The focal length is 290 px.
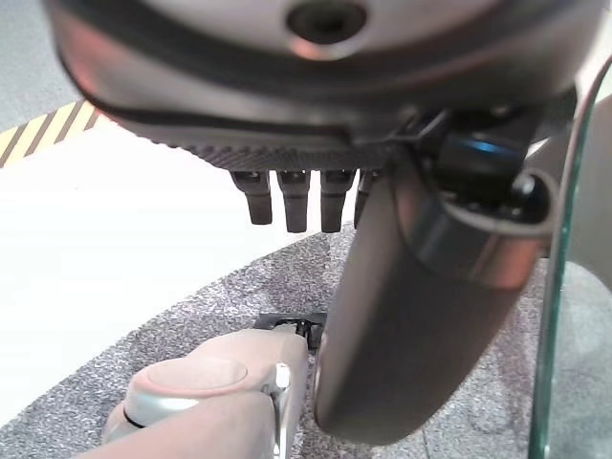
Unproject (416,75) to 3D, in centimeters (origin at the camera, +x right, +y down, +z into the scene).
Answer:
(1.6, -2.7, 4.7)

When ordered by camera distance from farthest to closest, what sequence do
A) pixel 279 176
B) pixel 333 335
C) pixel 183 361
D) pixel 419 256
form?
pixel 183 361 → pixel 279 176 → pixel 333 335 → pixel 419 256

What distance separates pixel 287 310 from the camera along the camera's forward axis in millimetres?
477

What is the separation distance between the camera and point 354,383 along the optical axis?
6.4 cm

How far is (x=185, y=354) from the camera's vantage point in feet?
1.478

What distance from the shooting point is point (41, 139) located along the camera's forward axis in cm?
53.7

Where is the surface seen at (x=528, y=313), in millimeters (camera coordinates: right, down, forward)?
(367, 127, 512)

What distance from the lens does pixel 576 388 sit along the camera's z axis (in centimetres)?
48.2

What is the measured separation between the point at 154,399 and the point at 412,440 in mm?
426

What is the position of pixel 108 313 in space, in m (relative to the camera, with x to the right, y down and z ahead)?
(-0.334, 0.114, 0.460)

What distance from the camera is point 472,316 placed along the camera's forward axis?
1.87 inches

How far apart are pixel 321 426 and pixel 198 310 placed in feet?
1.445

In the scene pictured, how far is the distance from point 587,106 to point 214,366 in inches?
12.36

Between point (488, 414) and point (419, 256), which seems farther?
point (488, 414)

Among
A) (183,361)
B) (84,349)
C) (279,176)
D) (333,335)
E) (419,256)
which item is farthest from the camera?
(84,349)

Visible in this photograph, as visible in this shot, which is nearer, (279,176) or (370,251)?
(370,251)

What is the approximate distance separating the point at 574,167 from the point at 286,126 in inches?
8.61

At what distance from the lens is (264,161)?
7.6 cm

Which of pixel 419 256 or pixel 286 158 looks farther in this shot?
pixel 286 158

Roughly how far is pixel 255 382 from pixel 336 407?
13.3 centimetres

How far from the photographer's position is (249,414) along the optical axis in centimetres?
15.1

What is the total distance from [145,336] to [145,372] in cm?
33.3

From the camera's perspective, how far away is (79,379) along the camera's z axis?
0.431 meters
